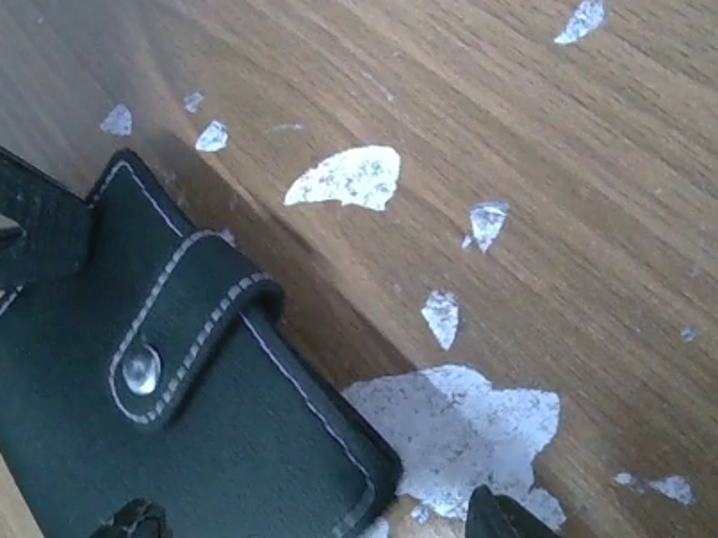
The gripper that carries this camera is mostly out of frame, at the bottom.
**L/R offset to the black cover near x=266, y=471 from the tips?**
Probably 0.010 meters to the left.

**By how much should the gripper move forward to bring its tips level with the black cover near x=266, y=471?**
0.027 meters ahead.

